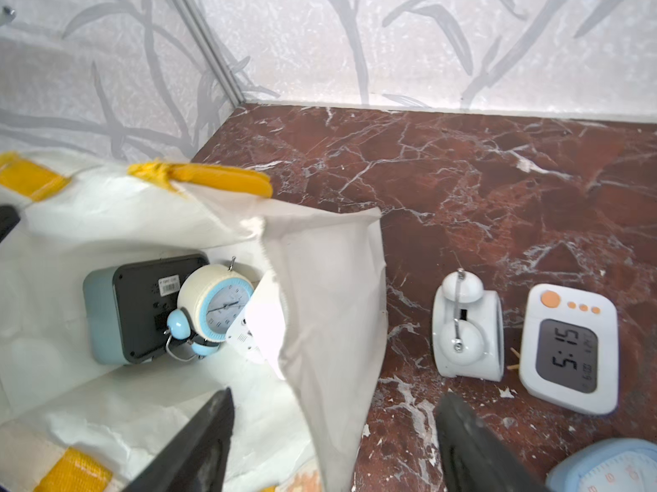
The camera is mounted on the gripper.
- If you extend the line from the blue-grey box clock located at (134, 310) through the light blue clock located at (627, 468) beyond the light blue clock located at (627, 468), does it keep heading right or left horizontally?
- Right.
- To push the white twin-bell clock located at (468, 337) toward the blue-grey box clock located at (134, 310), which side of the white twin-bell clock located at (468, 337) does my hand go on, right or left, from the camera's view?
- Right.
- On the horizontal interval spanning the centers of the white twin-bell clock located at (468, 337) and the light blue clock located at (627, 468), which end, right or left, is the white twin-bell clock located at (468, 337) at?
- Left.
